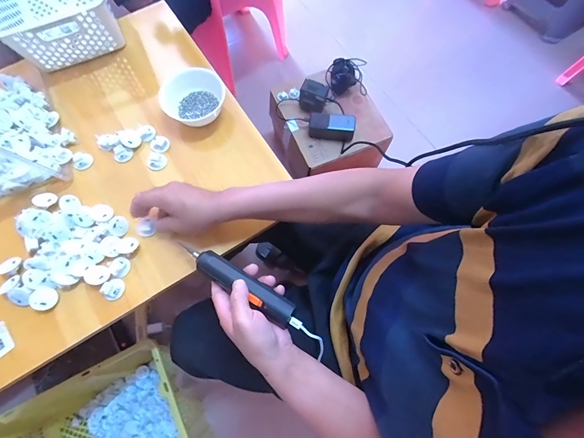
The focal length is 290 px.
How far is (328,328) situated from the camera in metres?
0.490

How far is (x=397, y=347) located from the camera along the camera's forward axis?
0.324 metres

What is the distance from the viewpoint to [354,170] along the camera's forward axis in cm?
40.9

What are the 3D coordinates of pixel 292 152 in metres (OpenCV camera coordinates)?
(0.001, -0.211, 0.935)

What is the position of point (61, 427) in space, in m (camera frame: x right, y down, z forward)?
(-0.647, 0.585, 0.821)

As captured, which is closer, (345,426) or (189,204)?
(345,426)

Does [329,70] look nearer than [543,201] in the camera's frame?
No

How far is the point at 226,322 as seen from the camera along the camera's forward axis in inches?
14.87

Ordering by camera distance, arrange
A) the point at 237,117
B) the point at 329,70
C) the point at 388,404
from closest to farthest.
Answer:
the point at 388,404 → the point at 237,117 → the point at 329,70

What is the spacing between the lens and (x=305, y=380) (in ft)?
1.165

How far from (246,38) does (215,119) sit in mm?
963

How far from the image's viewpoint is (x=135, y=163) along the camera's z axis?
52.7 cm

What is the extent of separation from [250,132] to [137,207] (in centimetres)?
24.1

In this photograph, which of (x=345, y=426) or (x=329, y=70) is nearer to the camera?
(x=345, y=426)

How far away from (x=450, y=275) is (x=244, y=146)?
40.4 cm

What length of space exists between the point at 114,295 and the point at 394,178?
446mm

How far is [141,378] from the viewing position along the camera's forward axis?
0.786 metres

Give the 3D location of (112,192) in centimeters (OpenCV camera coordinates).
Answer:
(-31.3, -4.7, 50.8)

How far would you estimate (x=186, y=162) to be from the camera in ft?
1.772

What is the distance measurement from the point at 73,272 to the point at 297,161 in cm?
64.4

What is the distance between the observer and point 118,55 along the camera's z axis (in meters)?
0.615

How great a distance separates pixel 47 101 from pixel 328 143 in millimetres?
644

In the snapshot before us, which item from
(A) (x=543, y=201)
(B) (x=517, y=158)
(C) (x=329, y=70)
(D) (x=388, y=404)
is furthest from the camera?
(C) (x=329, y=70)
